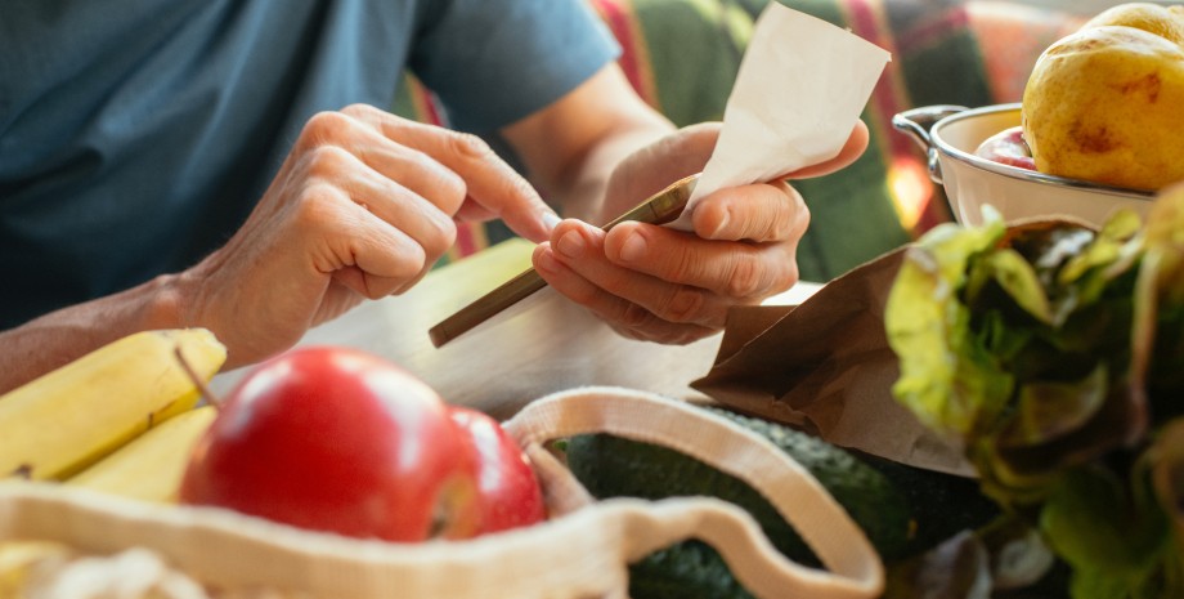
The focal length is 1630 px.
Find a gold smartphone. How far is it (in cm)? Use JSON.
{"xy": [536, 282], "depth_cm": 73.9}
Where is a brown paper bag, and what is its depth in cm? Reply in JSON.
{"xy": [828, 371], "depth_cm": 61.5}
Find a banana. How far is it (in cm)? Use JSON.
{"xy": [149, 460], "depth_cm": 54.3}
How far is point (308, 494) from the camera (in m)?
0.460
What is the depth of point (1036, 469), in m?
0.458
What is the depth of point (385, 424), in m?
0.469
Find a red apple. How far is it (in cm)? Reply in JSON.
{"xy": [337, 450], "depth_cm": 46.2}
